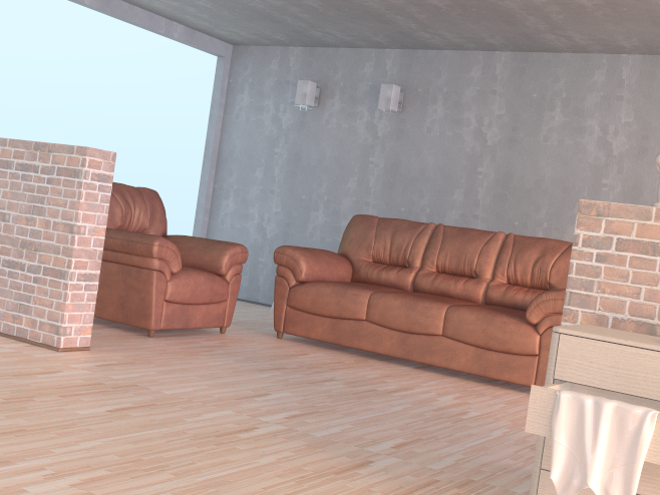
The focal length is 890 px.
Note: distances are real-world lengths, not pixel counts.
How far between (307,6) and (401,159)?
5.41 ft

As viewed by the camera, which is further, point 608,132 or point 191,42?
point 191,42

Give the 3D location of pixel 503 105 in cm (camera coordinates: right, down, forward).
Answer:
(143, -117, 728)

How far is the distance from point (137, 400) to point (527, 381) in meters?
2.49

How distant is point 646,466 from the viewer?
2.61 m

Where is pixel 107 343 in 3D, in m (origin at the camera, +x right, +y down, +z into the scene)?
(-1.25, 0.54, 5.09)

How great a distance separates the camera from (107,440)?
3.07 m

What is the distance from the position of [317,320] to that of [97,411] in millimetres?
2725

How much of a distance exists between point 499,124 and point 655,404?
481 centimetres

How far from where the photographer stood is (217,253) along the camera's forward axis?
603 cm

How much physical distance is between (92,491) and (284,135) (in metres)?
6.17

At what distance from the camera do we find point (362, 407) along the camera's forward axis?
4223 mm

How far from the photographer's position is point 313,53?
8319 mm

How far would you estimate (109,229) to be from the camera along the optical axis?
5623mm

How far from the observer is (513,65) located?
7.26m

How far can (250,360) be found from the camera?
16.9 feet

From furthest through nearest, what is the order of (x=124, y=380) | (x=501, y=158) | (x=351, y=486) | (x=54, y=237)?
(x=501, y=158)
(x=54, y=237)
(x=124, y=380)
(x=351, y=486)

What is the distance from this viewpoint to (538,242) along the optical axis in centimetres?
610

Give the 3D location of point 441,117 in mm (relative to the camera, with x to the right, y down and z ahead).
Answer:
(959, -1113, 7574)

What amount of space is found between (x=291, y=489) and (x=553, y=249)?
146 inches

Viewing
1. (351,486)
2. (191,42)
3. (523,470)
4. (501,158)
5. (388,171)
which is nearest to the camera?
(351,486)

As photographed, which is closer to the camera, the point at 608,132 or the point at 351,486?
the point at 351,486

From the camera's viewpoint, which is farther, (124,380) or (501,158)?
(501,158)
